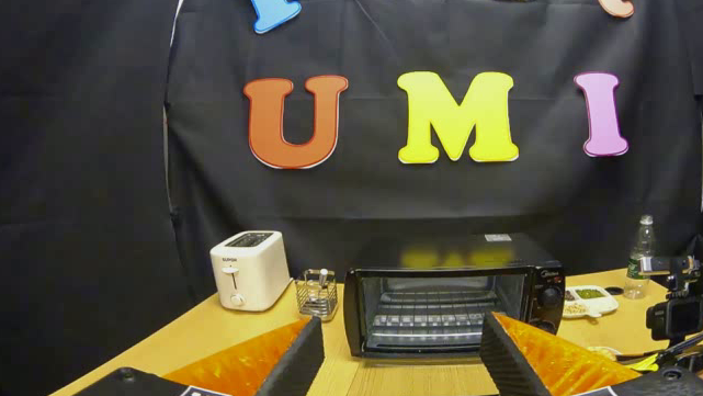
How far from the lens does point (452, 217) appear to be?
89.1 cm

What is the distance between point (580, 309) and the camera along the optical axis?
0.542 meters

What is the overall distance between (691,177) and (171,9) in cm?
171.7

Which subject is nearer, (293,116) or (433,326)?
(433,326)

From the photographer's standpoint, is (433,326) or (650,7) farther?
(650,7)

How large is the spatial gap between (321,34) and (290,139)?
0.362 m

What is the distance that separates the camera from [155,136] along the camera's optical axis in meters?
0.895

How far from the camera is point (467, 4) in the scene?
2.805ft

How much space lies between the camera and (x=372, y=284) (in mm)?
567

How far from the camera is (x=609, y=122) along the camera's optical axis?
30.81 inches

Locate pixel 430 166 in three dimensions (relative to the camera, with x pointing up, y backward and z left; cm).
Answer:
(9.4, -89.8, -20.6)

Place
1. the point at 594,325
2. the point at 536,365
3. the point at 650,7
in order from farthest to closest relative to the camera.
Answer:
the point at 650,7, the point at 594,325, the point at 536,365

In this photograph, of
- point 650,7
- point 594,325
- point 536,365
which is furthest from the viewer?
point 650,7

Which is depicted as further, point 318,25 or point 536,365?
point 318,25

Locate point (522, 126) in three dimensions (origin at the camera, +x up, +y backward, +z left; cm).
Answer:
(21.9, -85.8, -46.5)

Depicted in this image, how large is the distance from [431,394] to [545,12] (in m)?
1.163

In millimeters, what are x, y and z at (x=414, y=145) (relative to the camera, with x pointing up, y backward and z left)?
(157, -903, -164)

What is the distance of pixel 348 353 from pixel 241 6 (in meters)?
1.128

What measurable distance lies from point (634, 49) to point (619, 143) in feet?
1.171

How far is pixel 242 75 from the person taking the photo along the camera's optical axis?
0.950 metres

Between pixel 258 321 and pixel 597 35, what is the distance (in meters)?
1.278

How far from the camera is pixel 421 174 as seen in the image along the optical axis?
2.959ft

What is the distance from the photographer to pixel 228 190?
0.969 m
